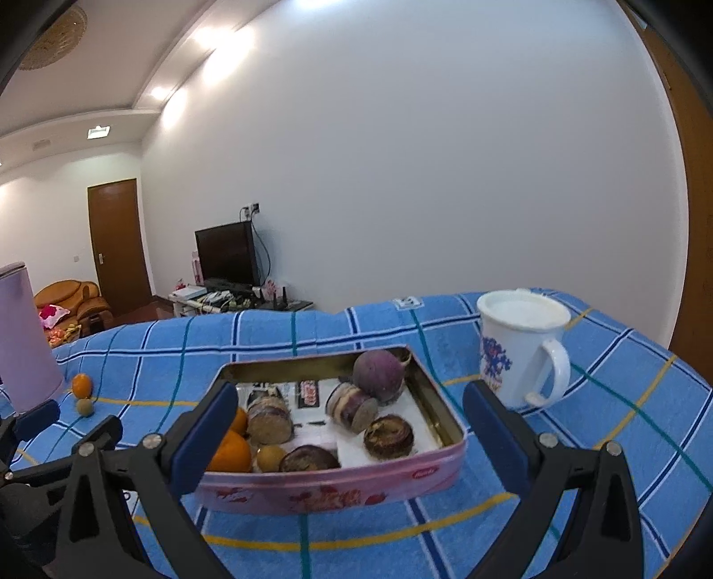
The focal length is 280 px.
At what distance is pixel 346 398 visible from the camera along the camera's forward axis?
22.2cm

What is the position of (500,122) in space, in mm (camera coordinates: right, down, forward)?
(619, -745, 799)

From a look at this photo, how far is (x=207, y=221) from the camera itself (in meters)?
2.14

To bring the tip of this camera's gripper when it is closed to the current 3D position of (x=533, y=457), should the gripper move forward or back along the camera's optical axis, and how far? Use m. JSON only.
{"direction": "back", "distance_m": 0.074}

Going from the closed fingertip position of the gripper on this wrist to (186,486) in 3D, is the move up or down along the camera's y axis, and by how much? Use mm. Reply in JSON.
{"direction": "down", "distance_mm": 18}

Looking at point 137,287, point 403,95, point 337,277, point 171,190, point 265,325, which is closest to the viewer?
point 265,325

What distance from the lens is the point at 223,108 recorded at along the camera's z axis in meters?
1.65

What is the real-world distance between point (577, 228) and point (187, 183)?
3.05m

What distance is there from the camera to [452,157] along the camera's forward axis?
979 mm

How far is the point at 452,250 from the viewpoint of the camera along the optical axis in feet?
3.68

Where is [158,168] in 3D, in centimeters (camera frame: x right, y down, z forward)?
(-249.5, -179.2, 261.1)

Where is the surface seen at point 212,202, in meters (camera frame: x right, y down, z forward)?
(-1.165, -0.881, 2.026)

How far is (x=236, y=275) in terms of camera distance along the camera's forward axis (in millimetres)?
1836

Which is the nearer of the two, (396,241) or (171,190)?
(396,241)

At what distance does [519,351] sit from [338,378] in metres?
0.18

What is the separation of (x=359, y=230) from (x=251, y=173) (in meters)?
0.96

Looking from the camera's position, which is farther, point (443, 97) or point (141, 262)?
point (141, 262)

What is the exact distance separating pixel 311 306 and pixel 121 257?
371.5 cm

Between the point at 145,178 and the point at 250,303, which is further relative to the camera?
the point at 145,178

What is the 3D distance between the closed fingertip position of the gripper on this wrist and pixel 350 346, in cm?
18.8

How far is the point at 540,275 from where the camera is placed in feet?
3.03

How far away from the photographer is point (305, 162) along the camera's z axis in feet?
4.61

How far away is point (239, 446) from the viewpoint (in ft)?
0.56

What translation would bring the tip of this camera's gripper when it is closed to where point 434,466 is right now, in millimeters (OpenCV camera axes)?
(52, 64, 13)

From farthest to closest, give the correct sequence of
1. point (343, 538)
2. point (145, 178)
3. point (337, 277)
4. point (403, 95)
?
point (145, 178)
point (337, 277)
point (403, 95)
point (343, 538)

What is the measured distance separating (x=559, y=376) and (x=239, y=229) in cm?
183.5

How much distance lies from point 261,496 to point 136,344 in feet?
1.05
